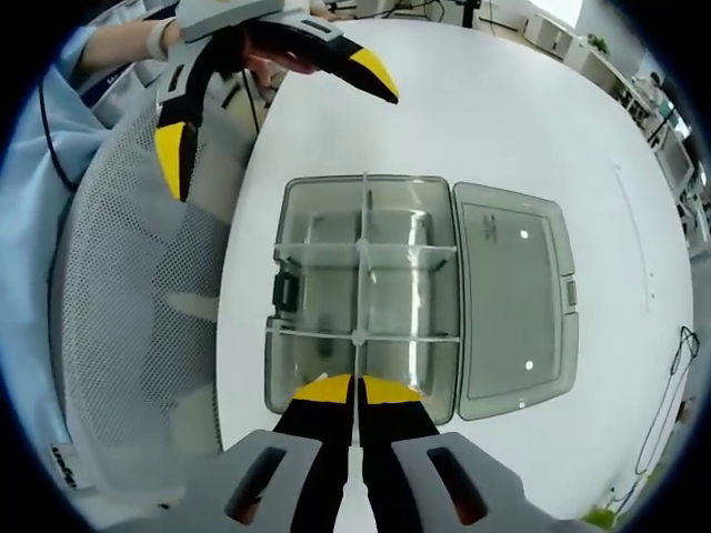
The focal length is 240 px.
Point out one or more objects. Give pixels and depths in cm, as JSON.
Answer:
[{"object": "box", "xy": [279, 372], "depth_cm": 13.2}]

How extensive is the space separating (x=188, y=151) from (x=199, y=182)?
127 millimetres

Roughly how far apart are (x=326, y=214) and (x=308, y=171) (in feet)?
0.18

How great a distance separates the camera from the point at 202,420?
0.17 meters

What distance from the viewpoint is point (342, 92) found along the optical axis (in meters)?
0.24

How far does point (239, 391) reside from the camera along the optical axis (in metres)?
0.17

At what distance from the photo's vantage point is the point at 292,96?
9.89 inches

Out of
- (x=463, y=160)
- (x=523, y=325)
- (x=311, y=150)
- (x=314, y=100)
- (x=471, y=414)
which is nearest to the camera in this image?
(x=471, y=414)

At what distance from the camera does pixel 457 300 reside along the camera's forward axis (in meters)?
0.14

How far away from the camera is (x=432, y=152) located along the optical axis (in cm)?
20.3

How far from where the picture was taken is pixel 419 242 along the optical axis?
0.18 meters

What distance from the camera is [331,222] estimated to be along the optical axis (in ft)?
0.64

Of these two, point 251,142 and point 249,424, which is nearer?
point 249,424

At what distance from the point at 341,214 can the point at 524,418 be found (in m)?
0.24

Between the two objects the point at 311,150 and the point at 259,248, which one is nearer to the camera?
the point at 259,248

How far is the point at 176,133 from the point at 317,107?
0.21 meters

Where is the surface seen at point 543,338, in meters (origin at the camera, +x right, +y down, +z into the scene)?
(0.143, 0.050, 0.132)

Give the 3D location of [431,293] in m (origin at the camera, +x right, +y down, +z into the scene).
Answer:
(0.057, 0.016, 0.171)
